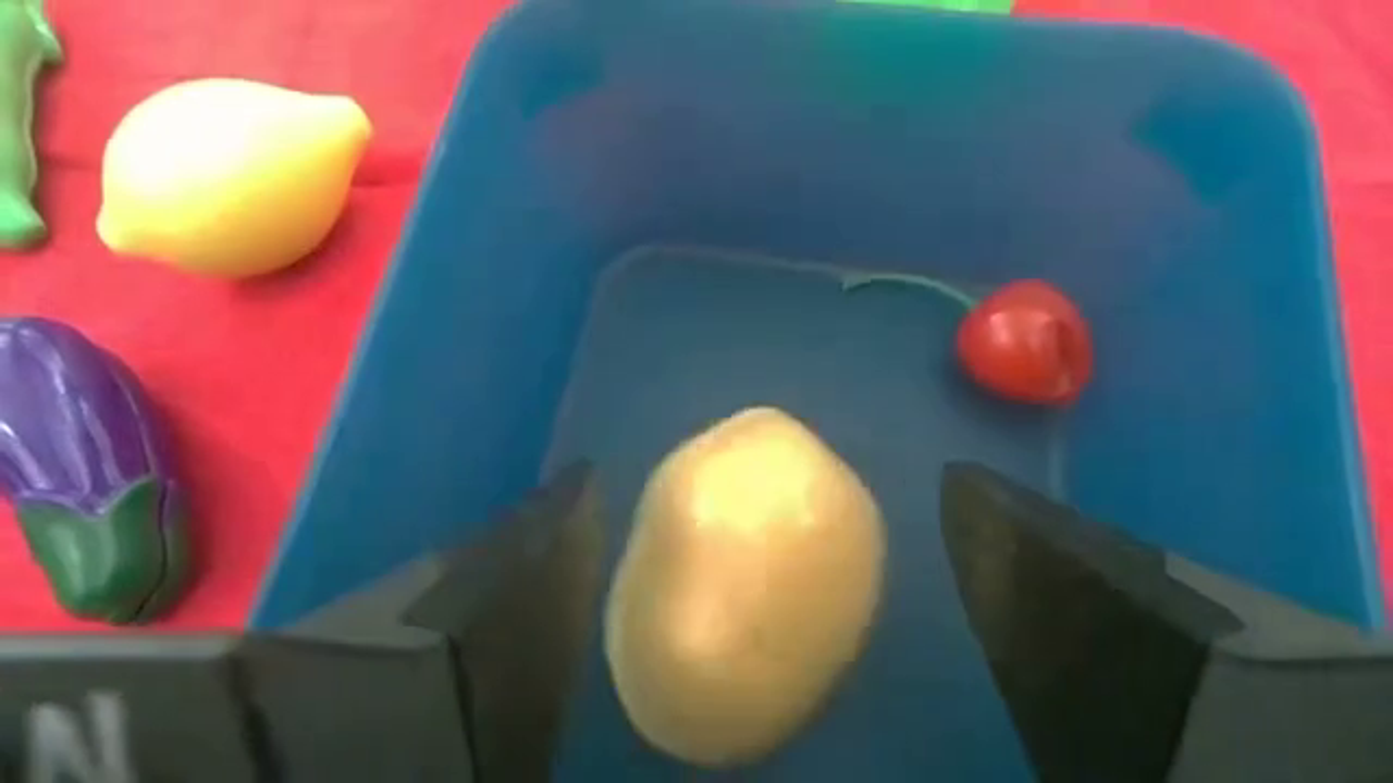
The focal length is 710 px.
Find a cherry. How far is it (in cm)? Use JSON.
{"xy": [1024, 344], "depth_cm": 14.1}
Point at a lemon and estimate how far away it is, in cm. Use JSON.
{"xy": [229, 177], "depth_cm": 15.5}
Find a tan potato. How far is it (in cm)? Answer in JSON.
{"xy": [743, 577], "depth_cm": 10.5}
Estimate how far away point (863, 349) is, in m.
0.163
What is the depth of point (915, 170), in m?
0.142
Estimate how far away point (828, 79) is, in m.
0.128
